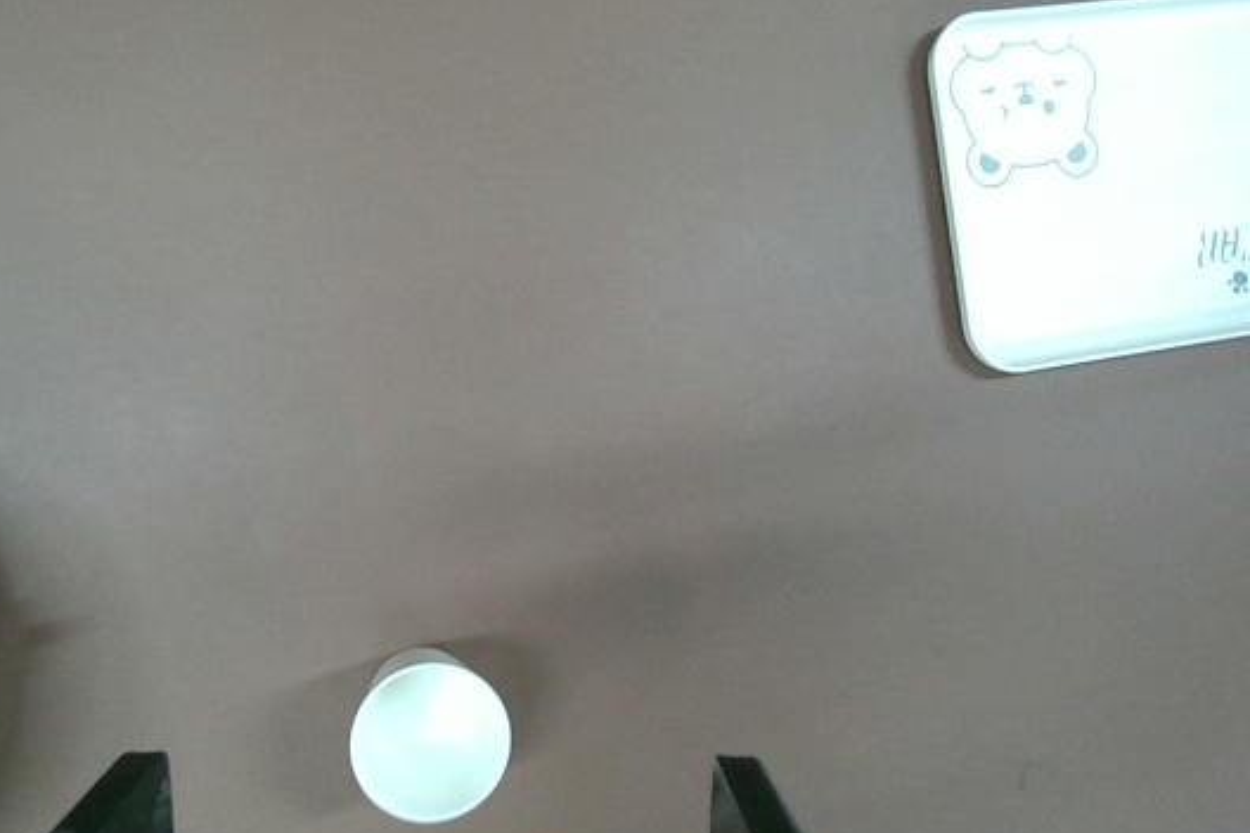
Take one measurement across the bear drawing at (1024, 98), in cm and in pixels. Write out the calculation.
Real size ≈ 7.7 cm
Edge pixels: (1018, 44), (1033, 166)
Size in pixels = √((1033 − 1018)² + (166 − 44)²) = 123 px
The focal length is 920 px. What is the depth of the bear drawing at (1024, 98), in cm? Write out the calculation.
Distance = focal length × real size ÷ size in pixels = 920 × 7.7 ÷ 123 = 57.6 cm
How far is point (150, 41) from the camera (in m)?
0.494
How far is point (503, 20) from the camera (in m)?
0.523
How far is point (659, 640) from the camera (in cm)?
54.2
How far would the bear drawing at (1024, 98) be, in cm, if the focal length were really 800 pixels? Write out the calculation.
Distance = focal length × real size ÷ size in pixels = 800 × 7.7 ÷ 123 = 50.1 cm
